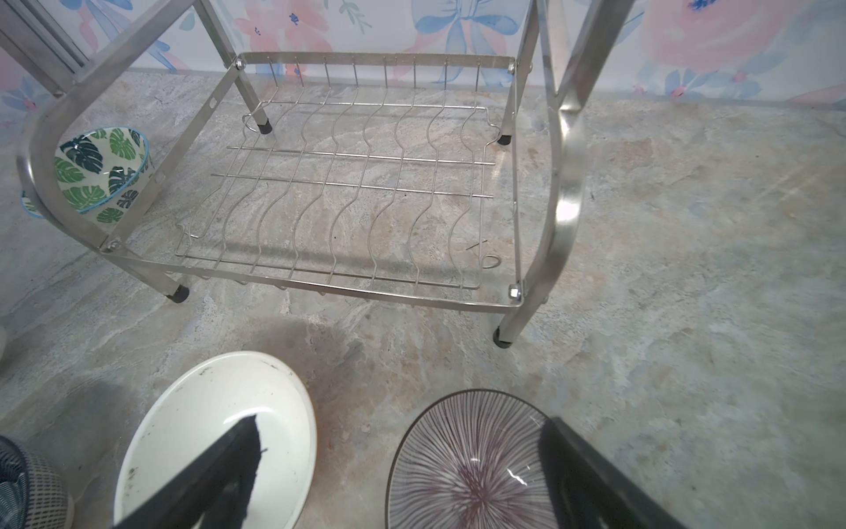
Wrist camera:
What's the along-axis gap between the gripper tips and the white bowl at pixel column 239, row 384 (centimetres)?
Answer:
9.9
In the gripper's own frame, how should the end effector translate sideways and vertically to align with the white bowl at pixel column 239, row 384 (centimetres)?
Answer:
left: 11.7 / down: 8.6
